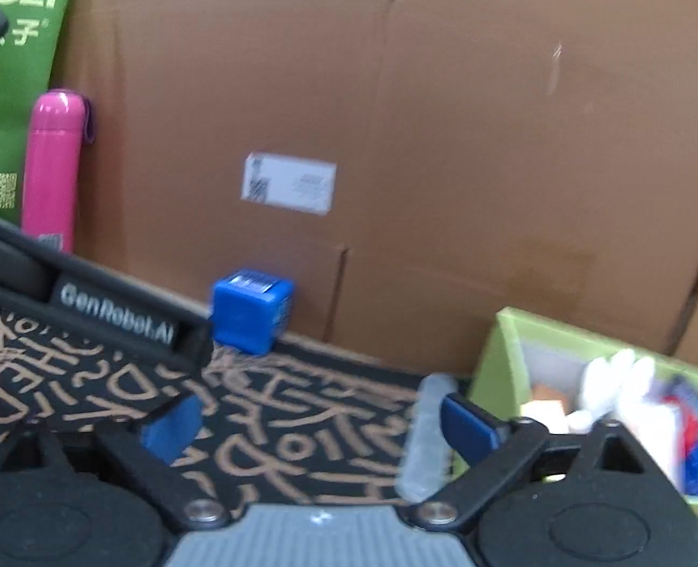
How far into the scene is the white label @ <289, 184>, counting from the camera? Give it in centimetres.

roughly 33.1cm

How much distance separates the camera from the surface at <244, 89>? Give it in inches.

roughly 12.2in

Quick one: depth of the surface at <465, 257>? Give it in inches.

roughly 12.6in

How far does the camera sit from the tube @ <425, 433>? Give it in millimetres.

roughly 268mm

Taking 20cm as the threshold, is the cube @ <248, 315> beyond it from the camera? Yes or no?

yes

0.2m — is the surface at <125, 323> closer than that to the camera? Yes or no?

yes

